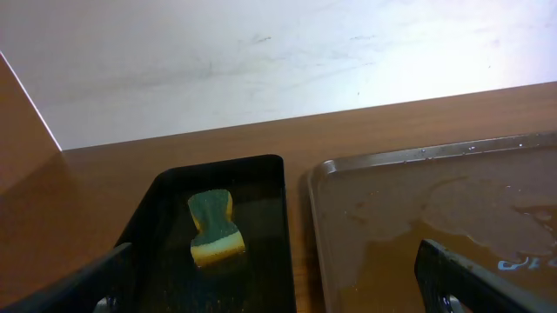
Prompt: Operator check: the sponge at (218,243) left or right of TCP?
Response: left

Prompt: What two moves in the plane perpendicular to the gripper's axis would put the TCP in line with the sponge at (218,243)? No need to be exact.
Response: 0.06 metres to the left, then 0.14 metres down

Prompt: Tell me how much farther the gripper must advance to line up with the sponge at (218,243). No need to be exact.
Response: 0.16 metres

